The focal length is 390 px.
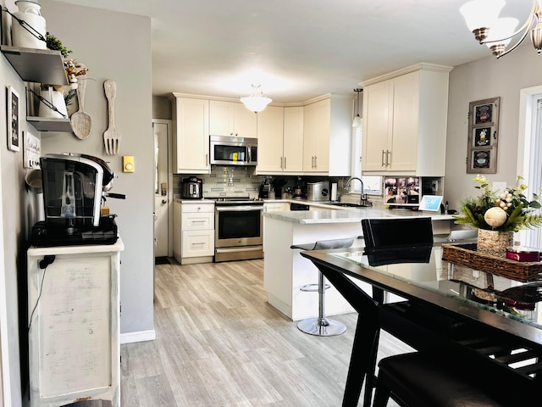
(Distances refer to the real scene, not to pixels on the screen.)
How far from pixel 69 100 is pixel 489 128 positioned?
355cm

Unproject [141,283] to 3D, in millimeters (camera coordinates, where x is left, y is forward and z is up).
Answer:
(982, 2998, -609)

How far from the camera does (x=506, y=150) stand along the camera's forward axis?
140 inches

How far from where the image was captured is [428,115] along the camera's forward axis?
409 cm

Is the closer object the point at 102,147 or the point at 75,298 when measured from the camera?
the point at 75,298

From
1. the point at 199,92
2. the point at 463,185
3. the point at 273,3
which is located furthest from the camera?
the point at 199,92

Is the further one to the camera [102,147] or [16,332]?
[102,147]

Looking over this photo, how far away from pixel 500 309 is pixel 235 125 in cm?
531

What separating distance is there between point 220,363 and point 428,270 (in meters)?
1.68

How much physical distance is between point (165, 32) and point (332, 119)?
2.94m

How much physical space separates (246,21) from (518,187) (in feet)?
7.16

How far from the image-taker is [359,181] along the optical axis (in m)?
5.77

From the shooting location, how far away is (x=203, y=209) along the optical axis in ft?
18.4

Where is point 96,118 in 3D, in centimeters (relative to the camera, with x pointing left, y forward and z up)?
(123, 280, 60)

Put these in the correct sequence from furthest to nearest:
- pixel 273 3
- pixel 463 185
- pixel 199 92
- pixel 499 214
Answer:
pixel 199 92 → pixel 463 185 → pixel 273 3 → pixel 499 214

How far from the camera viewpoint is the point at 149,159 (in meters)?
2.97

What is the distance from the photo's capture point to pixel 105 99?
2812 millimetres

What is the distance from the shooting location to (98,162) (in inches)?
88.9

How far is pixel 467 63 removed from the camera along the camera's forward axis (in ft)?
12.9

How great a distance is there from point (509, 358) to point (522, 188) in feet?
2.46

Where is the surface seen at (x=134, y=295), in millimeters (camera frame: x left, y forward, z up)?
(1034, 2980, -695)

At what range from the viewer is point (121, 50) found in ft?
9.29

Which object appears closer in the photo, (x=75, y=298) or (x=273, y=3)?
(x=75, y=298)
